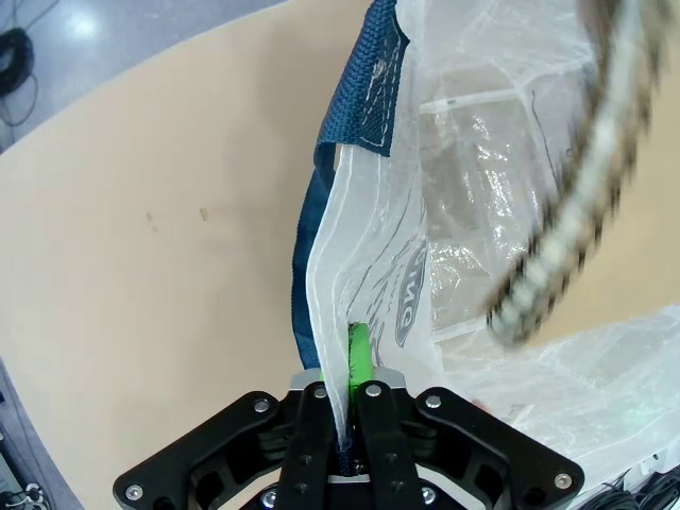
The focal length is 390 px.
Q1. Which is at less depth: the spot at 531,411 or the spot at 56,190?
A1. the spot at 531,411

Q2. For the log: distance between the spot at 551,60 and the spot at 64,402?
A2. 0.698 m

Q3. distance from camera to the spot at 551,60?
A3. 0.328 m

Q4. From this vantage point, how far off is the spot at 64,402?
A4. 0.376 m

